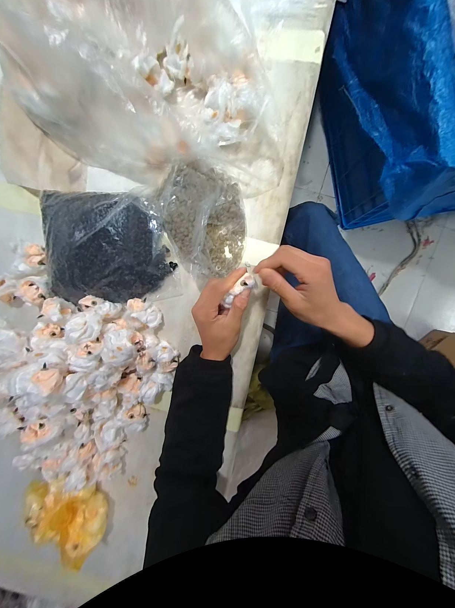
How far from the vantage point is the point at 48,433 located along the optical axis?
1.130 feet

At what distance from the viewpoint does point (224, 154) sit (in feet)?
1.171

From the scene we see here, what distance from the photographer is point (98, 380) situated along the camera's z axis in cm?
34.2

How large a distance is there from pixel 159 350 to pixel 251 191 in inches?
12.40

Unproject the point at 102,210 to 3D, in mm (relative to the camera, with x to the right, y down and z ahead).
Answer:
(-201, -150, 346)

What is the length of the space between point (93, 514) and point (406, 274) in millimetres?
1366

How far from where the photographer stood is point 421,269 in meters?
0.968

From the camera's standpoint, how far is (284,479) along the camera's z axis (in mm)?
276

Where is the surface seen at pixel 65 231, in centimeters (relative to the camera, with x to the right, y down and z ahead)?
(-26.1, -11.7, 35.0)

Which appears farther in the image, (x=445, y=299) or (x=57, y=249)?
(x=445, y=299)

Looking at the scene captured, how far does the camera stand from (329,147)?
0.955 meters

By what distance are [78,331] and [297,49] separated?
55.5 cm

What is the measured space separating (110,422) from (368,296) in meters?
0.563

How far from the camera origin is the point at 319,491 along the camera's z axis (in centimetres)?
22.9

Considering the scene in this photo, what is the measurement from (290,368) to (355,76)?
921 millimetres

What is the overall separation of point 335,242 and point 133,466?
60.8 centimetres

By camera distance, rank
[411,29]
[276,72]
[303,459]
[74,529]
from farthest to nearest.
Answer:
[411,29] → [74,529] → [276,72] → [303,459]

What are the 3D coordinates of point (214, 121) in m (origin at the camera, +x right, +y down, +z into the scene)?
(-0.020, -0.280, 0.330)

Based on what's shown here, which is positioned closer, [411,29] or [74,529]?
[74,529]

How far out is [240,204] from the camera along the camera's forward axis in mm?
339

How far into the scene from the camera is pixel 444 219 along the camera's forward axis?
94.3 cm

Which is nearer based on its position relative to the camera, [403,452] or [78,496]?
[403,452]

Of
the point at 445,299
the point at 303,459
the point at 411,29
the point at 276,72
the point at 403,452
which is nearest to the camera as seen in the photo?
the point at 403,452
